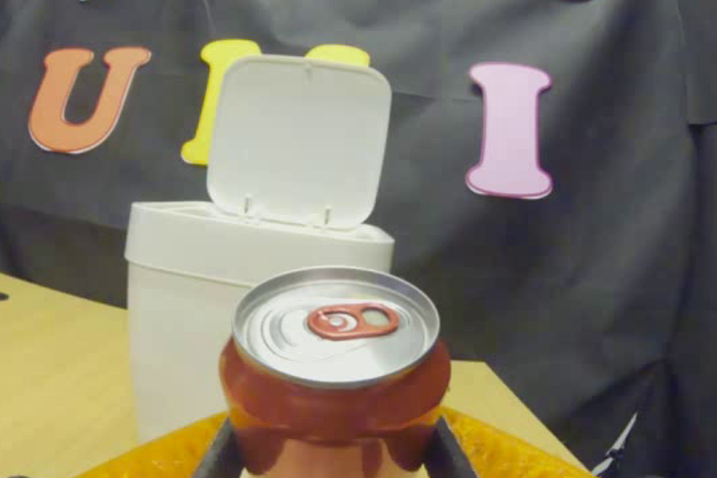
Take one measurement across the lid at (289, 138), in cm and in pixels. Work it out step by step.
Actual size ≈ 19.2 cm
Opposite edges: (214, 128), (383, 152)
Apparent size = sqrt((383 - 214)^2 + (152 - 128)^2) = 171 px
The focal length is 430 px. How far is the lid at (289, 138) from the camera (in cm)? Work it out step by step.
Depth = focal length * actual size / apparent size = 430 * 19.2 / 171 = 48.3 cm
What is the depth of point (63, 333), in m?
0.610
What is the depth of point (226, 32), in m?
0.824
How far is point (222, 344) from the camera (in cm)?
29.4
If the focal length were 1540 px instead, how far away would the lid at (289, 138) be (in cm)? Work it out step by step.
Depth = focal length * actual size / apparent size = 1540 * 19.2 / 171 = 172.9 cm
